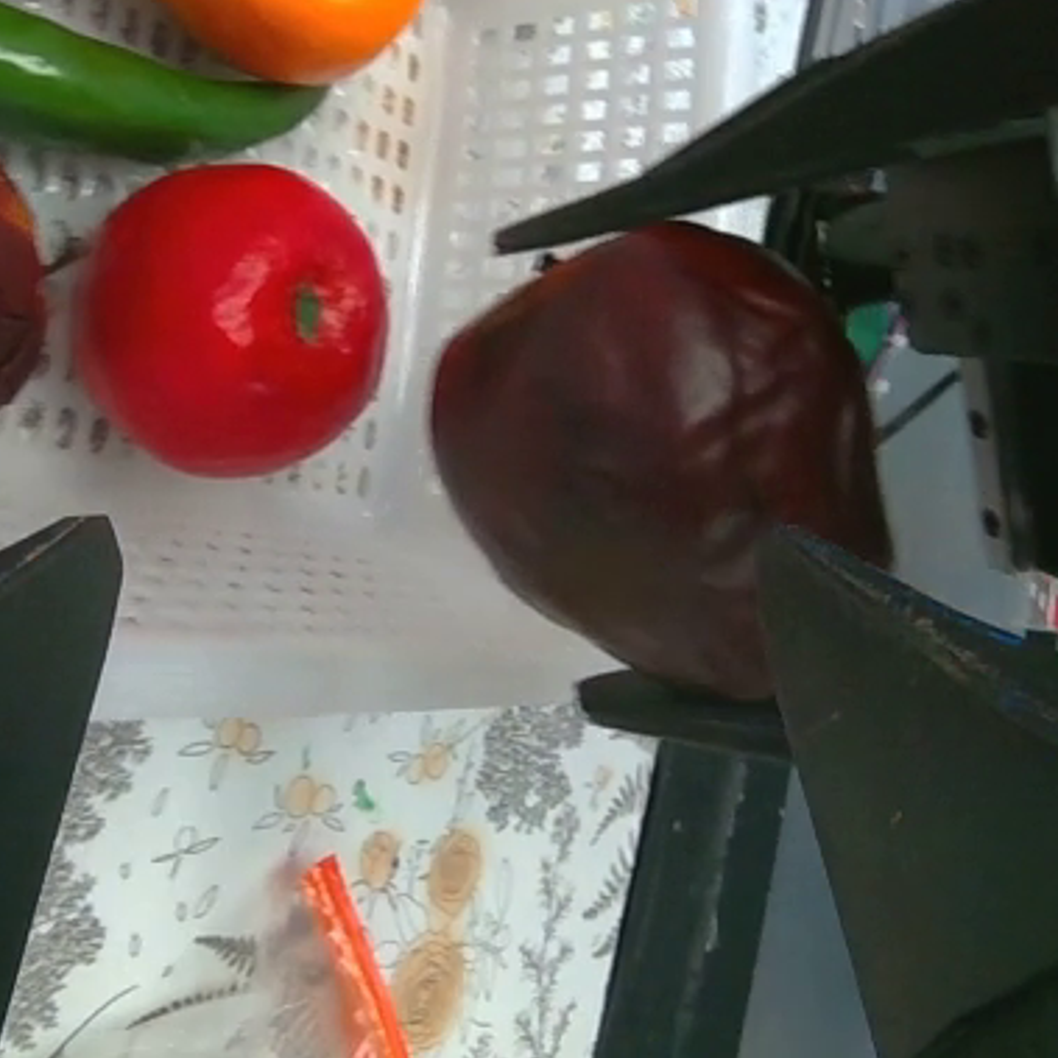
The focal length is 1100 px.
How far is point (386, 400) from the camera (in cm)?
36.6
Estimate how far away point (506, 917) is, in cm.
41.0
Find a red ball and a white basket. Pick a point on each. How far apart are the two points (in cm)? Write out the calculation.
Red ball: pixel (230, 300), depth ~ 24.2 cm
White basket: pixel (579, 40), depth ~ 36.1 cm
Gap in the image plane ~ 13.5 cm
Depth gap = 36.1 - 24.2 = 11.9 cm
Distance = sqrt(gap in the image plane**2 + depth gap**2) = sqrt(13.5**2 + 11.9**2) = 18.0 cm
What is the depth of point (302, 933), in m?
0.340
